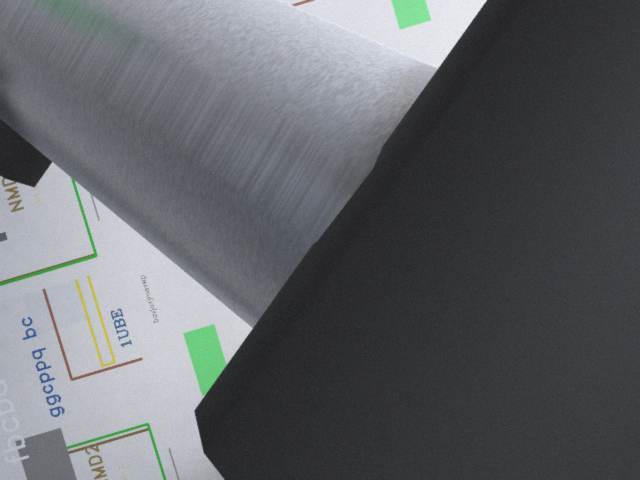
Prompt: For this image, determine the depth of point (621, 388).
Response: Its depth is about 0.158 metres.

Prompt: For this image, determine the depth of point (198, 257).
Response: 0.243 metres or so.

Prompt: What depth would a depth sensor at the camera report for point (117, 262)?
Response: Its depth is about 0.608 metres.

Prompt: Say the depth of point (199, 21).
Response: Roughly 0.261 metres.

